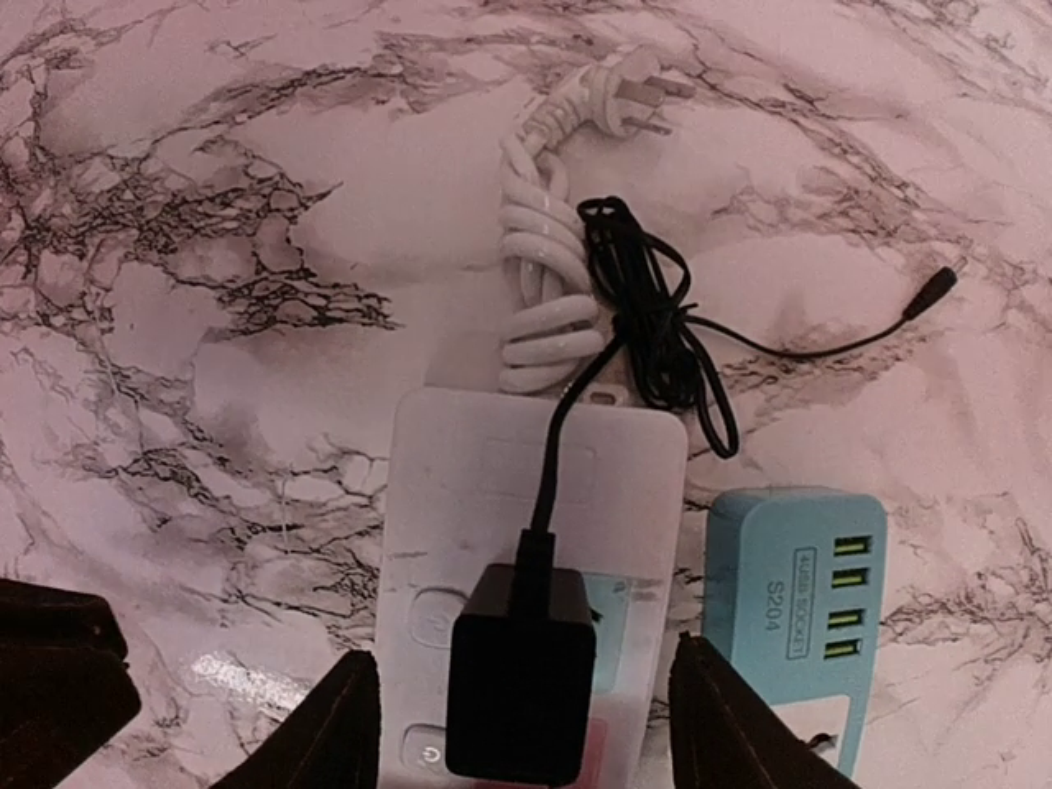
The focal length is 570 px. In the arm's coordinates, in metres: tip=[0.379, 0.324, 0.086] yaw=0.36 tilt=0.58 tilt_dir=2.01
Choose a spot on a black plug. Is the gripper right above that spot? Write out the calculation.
Black plug: pixel (523, 633)
Spot straight below the gripper: (518, 678)
Offset right in the picture ≈ 0.002 m
Offset up in the picture ≈ 0.010 m
Picture right, in the arm's axes = (cos(yaw), sin(yaw)) = (cos(0.36), sin(0.36)) = (0.936, 0.352)
Picture up, in the arm's axes = (-sin(yaw), cos(yaw)) = (-0.352, 0.936)
Move = offset right × picture right + offset up × picture up = 0.002 × (0.936, 0.352) + 0.010 × (-0.352, 0.936) = (-0.002, 0.010) m
Goal = tip + move = (0.379, 0.324) + (-0.002, 0.010) = (0.377, 0.334) m
Length of the move = √((-0.002)² + 0.010²) = 0.010 m
Lined up (within 0.02 m)? 0.010 < 0.02, so yes
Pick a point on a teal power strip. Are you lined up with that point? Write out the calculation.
Teal power strip: pixel (794, 554)
Spot straight below the gripper: (518, 678)
Offset right in the picture ≈ 0.074 m
Offset up in the picture ≈ 0.012 m
Picture right, in the arm's axes = (cos(yaw), sin(yaw)) = (cos(0.36), sin(0.36)) = (0.936, 0.352)
Picture up, in the arm's axes = (-sin(yaw), cos(yaw)) = (-0.352, 0.936)
Move = offset right × picture right + offset up × picture up = 0.074 × (0.936, 0.352) + 0.012 × (-0.352, 0.936) = (0.065, 0.037) m
Goal = tip + move = (0.379, 0.324) + (0.065, 0.037) = (0.444, 0.361) m
Length of the move = √(0.065² + 0.037²) = 0.075 m
Lined up (within 0.02 m)? 0.075 ≥ 0.02, so no
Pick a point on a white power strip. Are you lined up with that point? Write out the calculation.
White power strip: pixel (469, 447)
Spot straight below the gripper: (518, 678)
Offset right in the picture ≈ -0.014 m
Offset up in the picture ≈ 0.044 m
Picture right, in the arm's axes = (cos(yaw), sin(yaw)) = (cos(0.36), sin(0.36)) = (0.936, 0.352)
Picture up, in the arm's axes = (-sin(yaw), cos(yaw)) = (-0.352, 0.936)
Move = offset right × picture right + offset up × picture up = -0.014 × (0.936, 0.352) + 0.044 × (-0.352, 0.936) = (-0.029, 0.036) m
Goal = tip + move = (0.379, 0.324) + (-0.029, 0.036) = (0.350, 0.360) m
Length of the move = √((-0.029)² + 0.036²) = 0.046 m
Lined up (within 0.02 m)? 0.046 ≥ 0.02, so no
